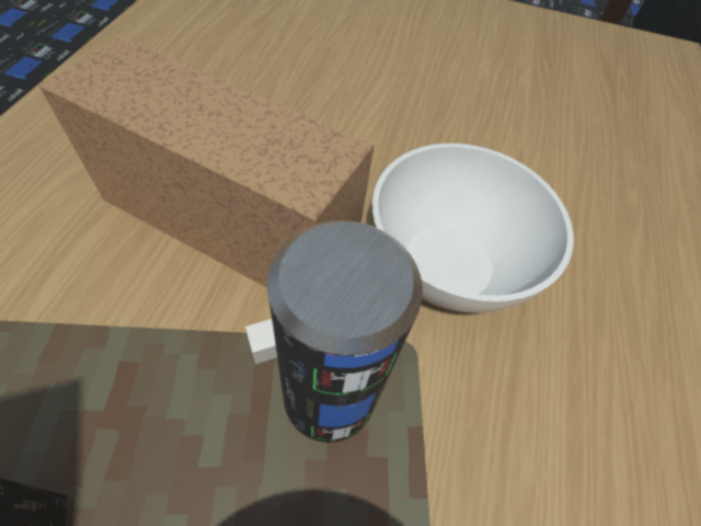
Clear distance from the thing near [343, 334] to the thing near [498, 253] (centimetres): 4
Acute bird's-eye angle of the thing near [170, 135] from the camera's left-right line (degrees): 28
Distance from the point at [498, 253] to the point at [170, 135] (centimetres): 23
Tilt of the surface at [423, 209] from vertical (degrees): 39
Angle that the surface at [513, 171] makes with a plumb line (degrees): 7
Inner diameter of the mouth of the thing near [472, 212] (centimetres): 12
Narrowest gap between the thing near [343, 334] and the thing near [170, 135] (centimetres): 3
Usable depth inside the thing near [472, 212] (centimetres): 5
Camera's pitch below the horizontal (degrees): 56
